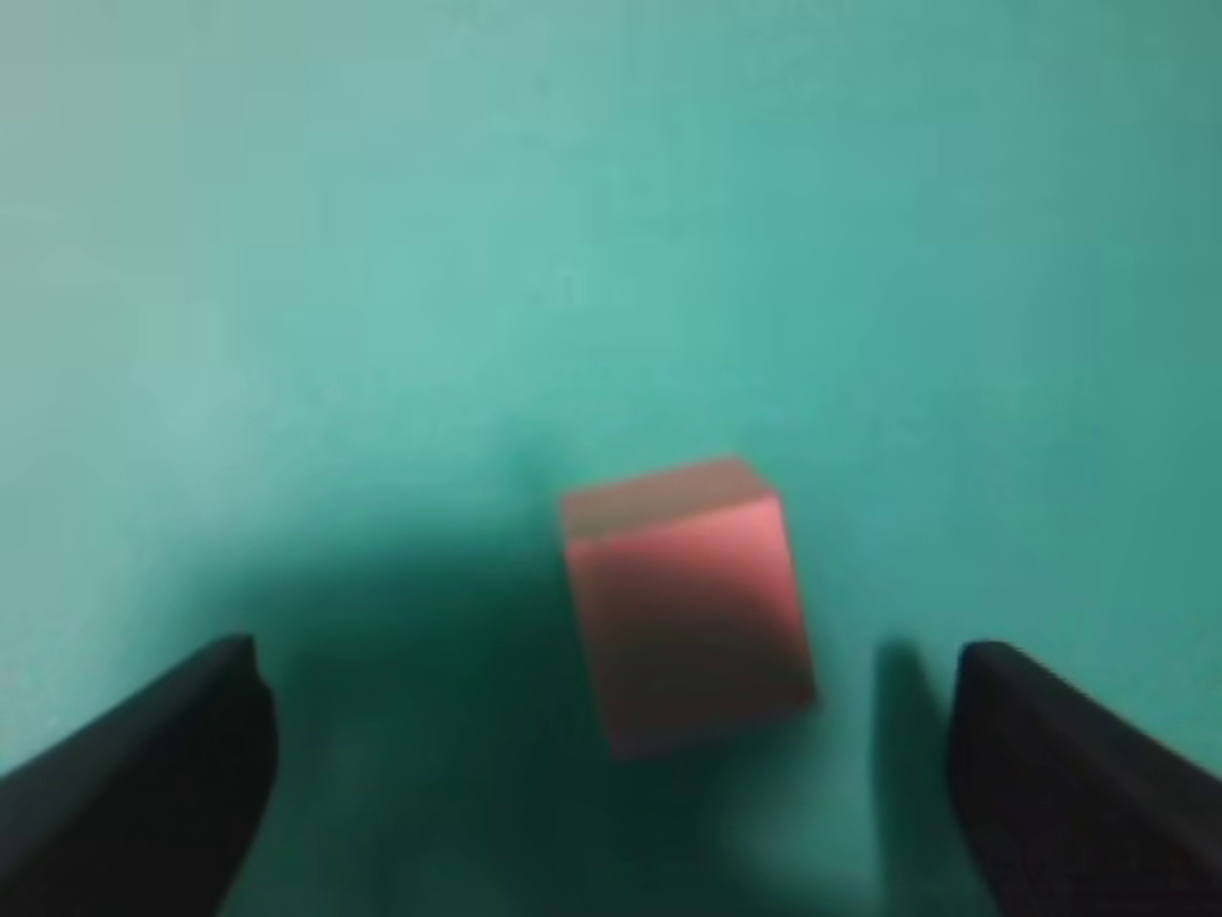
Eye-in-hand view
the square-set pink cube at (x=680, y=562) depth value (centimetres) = 12.6
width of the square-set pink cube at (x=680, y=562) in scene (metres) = 0.030
